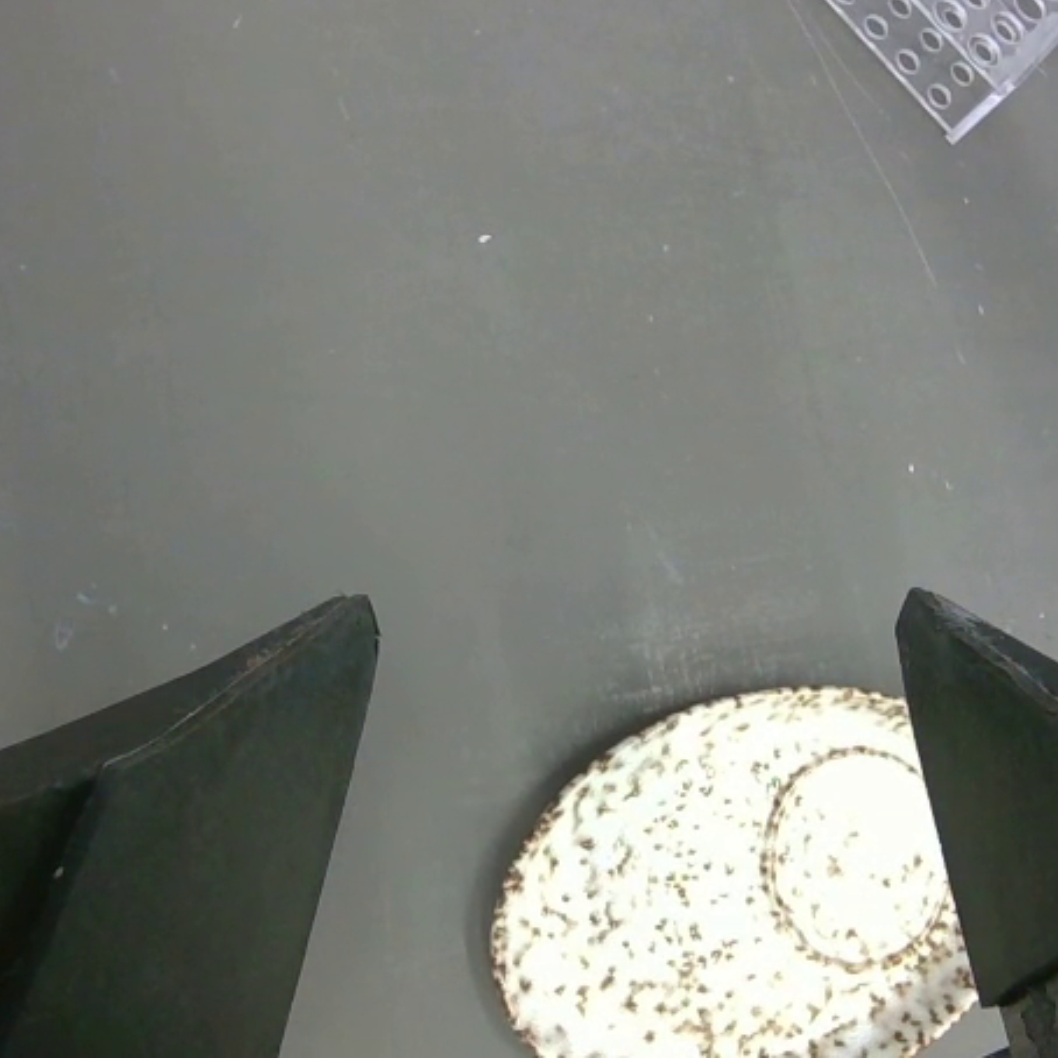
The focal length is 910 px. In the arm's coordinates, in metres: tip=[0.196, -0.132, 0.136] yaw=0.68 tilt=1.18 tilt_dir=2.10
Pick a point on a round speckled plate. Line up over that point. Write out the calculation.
Round speckled plate: at (732, 893)
Where the gripper would land: (491, 680)
Offset right in the image ≈ 0.073 m
Offset up in the image ≈ -0.061 m
Image right, in the arm's axes = (cos(yaw), sin(yaw)) = (cos(0.68), sin(0.68)) = (0.778, 0.629)
Image up, in the arm's axes = (-sin(yaw), cos(yaw)) = (-0.629, 0.778)
Move = offset right × image right + offset up × image up = 0.073 × (0.778, 0.629) + (-0.061) × (-0.629, 0.778) = (0.095, -0.002) m
Target = tip + move = (0.196, -0.132) + (0.095, -0.002) = (0.291, -0.134) m
Distance to move = √(0.095² + (-0.002)²) = 0.095 m
Already lined up (within 0.02 m)? 0.095 ≥ 0.02, so no
